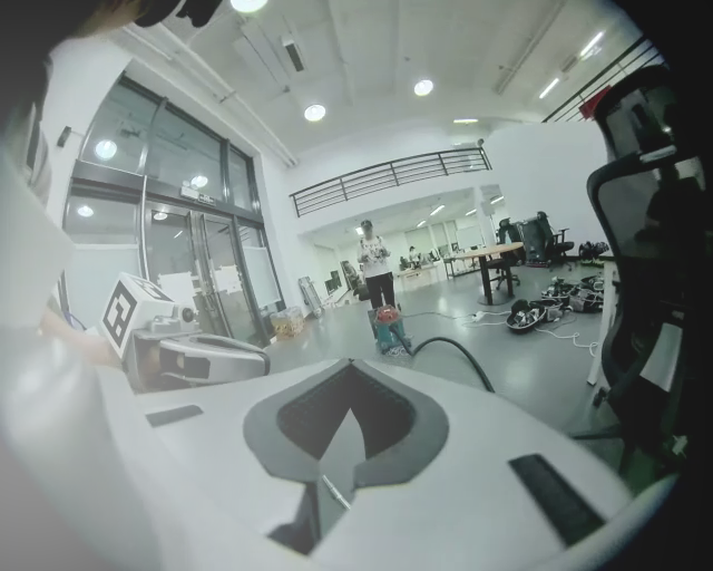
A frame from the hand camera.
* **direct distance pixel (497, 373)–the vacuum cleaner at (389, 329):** 1.07 meters
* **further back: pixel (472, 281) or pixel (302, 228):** pixel (302, 228)
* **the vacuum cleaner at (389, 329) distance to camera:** 1.73 meters
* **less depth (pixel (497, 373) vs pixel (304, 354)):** pixel (497, 373)
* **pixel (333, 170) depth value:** 4.52 meters
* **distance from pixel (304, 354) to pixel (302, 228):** 3.64 meters
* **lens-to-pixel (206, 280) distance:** 1.98 meters
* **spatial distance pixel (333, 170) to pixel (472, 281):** 4.81 meters
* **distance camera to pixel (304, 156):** 4.60 meters
